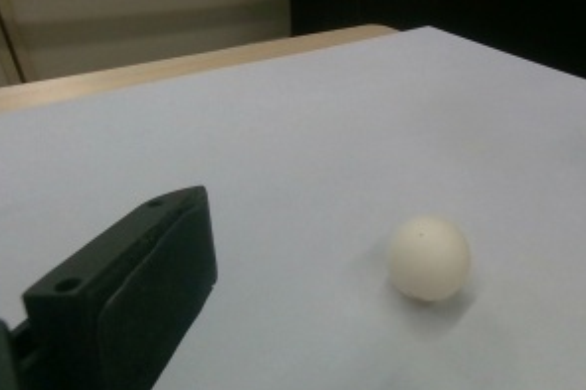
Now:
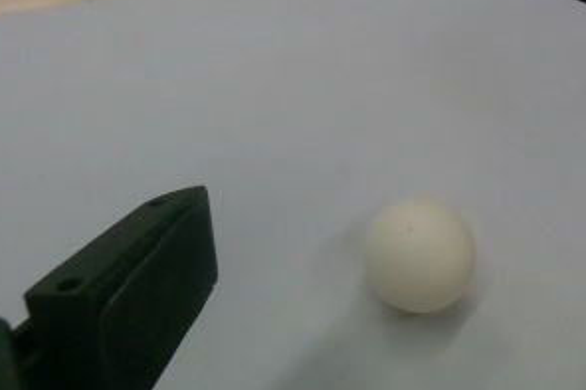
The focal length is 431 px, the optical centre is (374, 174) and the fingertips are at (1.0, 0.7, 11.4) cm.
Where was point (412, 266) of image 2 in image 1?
[423, 260]
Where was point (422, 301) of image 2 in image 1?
[431, 287]
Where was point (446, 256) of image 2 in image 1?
[449, 255]
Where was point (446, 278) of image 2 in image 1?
[449, 271]
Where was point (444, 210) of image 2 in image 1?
[447, 223]
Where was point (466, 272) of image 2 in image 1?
[464, 268]
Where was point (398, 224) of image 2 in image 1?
[412, 231]
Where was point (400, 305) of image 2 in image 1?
[415, 293]
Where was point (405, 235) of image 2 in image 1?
[417, 239]
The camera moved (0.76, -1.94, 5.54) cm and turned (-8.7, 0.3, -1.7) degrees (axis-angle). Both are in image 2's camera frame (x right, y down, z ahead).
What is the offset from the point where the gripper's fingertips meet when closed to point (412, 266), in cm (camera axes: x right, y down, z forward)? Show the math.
Match in image 1: (423, 260)
Lens distortion: small
Without the rotation = (423, 260) rotated by (8.7, -0.3, 1.7) degrees = (418, 195)
Parallax in y = 195 - 266 = -71 px
Pixels from centre = 195 - 174 = 21 px
Depth = (focal length * move down - pixels from centre * move ahead) / parallax = (431 * (-1.94) - 21 * 5.54) / (-71) = (-836.14 - 116.34) / (-71) = -952.48 / (-71) = 13.4 cm
Right of the camera = (x - centre x) * depth / focal length = (412 - 374) * 13.4 / 431 = 1.2 cm
Down from the camera = (y - centre y) * depth / focal length = (266 - 174) * 13.4 / 431 = 2.9 cm
From the fingertips = (right, down, depth) - fingertips = (1.2, 2.9, 13.4) - (1.0, 0.7, 11.4) = (0.2, 2.2, 2.0) cm
Would the fingertips close on that exact spot? no
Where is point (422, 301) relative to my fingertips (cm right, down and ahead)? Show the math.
Match in image 1: (431, 287)
Lens distortion: small
Without the rotation = (431, 287) rotated by (8.7, -0.3, 1.7) degrees = (425, 221)
Parallax in y = 221 - 301 = -80 px
Pixels from centre = 221 - 174 = 47 px
Depth = (focal length * move down - pixels from centre * move ahead) / parallax = (431 * (-1.94) - 47 * 5.54) / (-80) = (-836.14 - 260.38) / (-80) = -1096.52 / (-80) = 13.7 cm
Right of the camera = (x - centre x) * depth / focal length = (422 - 374) * 13.7 / 431 = 1.5 cm
Down from the camera = (y - centre y) * depth / focal length = (301 - 174) * 13.7 / 431 = 4.0 cm
From the fingertips = (right, down, depth) - fingertips = (1.5, 4.0, 13.7) - (1.0, 0.7, 11.4) = (0.5, 3.3, 2.3) cm
Would the fingertips close on that exact spot? no
